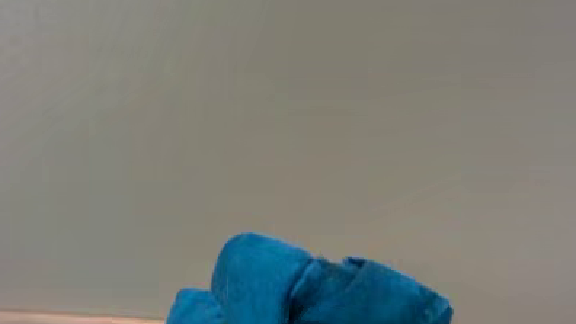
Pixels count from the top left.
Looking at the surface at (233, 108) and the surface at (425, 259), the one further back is the surface at (425, 259).
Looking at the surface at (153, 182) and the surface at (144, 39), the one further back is the surface at (153, 182).
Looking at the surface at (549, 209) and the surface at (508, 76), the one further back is the surface at (549, 209).
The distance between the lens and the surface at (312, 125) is 48.6 centimeters.
